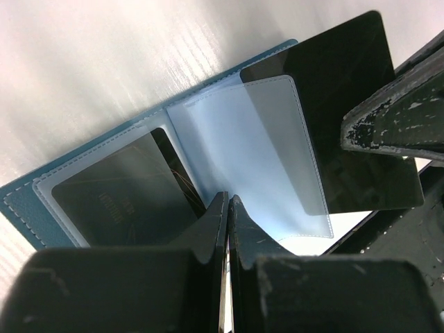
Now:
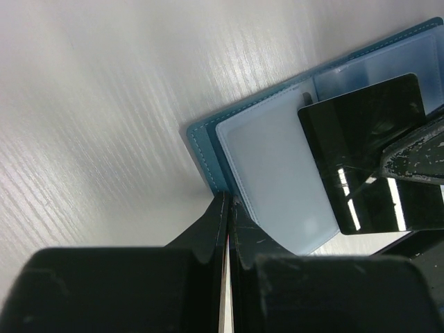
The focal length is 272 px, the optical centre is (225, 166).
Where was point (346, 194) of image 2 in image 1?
hidden
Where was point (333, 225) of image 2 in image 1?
hidden
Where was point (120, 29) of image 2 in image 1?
out of view
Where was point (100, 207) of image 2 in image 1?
out of view
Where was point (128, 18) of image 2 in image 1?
out of view
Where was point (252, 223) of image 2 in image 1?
on the gripper
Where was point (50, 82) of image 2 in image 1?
out of view
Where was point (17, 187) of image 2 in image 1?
out of view
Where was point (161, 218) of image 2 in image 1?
out of view
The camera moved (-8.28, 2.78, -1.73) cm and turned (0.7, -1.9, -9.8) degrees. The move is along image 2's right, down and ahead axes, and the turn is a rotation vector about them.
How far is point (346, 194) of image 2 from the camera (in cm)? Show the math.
Match in image 1: hidden, so can't triangulate
Estimated depth ≈ 15.5 cm
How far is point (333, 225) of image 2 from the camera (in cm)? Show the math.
Match in image 1: hidden, so can't triangulate
Estimated depth ≈ 17.5 cm
